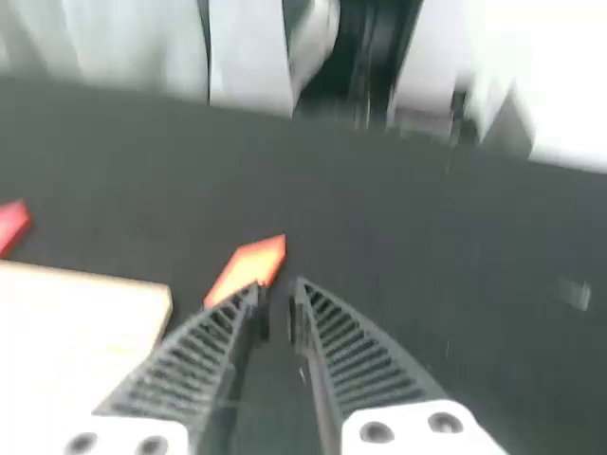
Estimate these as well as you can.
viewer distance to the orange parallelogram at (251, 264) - 298 mm
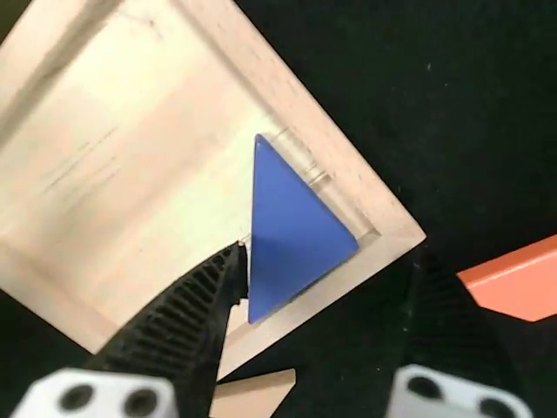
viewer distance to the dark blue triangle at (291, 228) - 141 mm
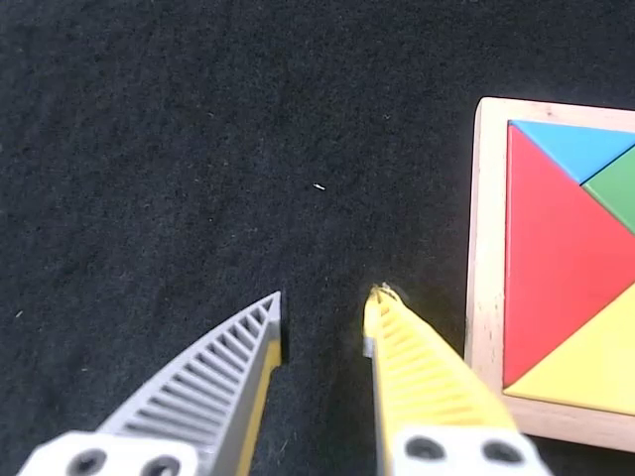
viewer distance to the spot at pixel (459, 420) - 86 mm
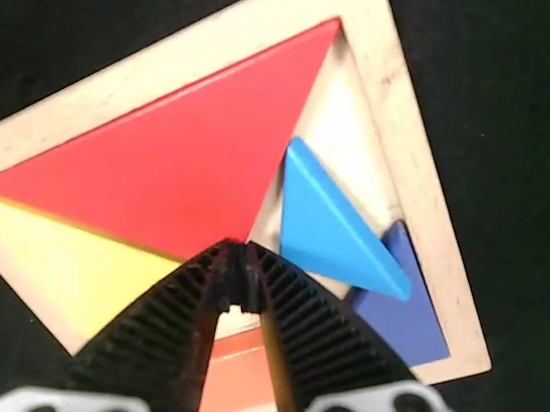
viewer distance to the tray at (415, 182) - 125 mm
